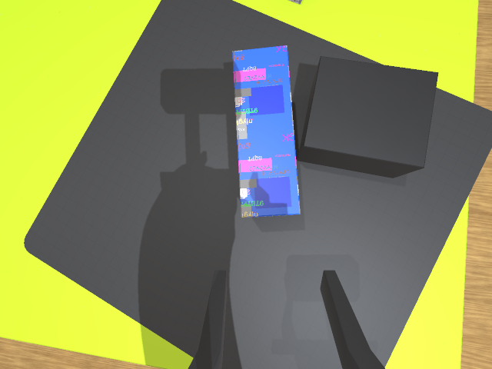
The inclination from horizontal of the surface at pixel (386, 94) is 0°.
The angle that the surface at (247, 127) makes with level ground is 0°.
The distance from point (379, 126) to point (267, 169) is 12 centimetres.
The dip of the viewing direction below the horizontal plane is 81°.
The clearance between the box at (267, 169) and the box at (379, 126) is 1 centimetre.
